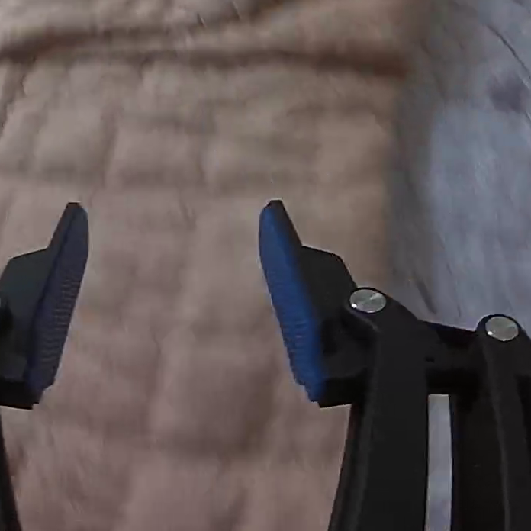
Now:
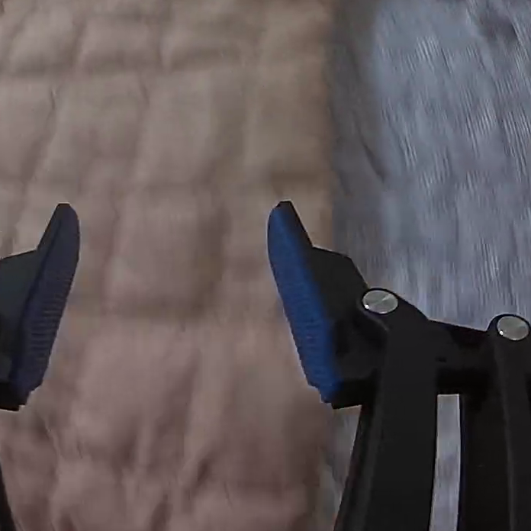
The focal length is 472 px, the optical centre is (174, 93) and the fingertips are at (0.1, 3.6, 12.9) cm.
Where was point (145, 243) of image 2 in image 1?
[190, 384]
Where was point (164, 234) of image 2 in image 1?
[210, 375]
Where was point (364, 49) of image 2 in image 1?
[420, 170]
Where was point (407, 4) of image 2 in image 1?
[464, 113]
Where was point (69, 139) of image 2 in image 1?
[104, 260]
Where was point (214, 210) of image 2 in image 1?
[264, 357]
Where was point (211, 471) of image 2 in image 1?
out of view
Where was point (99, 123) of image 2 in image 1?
[137, 247]
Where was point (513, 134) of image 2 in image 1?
out of view
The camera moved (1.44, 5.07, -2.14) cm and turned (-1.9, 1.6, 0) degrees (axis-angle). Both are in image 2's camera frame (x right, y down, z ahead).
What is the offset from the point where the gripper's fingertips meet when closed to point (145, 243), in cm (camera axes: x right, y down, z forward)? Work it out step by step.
Match in image 1: (190, 384)
Lens distortion: too large to triangulate
Estimated depth ≈ 19.9 cm
Right of the camera ≈ -1.3 cm
Down from the camera ≈ 6.6 cm
From the fingertips = (right, down, depth) - fingertips = (-1.3, 6.6, 19.9) - (0.1, 3.6, 12.9) = (-1.4, 3.0, 7.0) cm
Is that point where the fingertips would close? no
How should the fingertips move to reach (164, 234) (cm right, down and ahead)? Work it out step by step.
Match in image 1: (210, 375)
Lens distortion: too large to triangulate
Estimated depth ≈ 19.9 cm
Right of the camera ≈ -0.4 cm
Down from the camera ≈ 6.2 cm
From the fingertips = (right, down, depth) - fingertips = (-0.4, 6.2, 19.9) - (0.1, 3.6, 12.9) = (-0.5, 2.6, 7.0) cm
Is that point where the fingertips would close? no
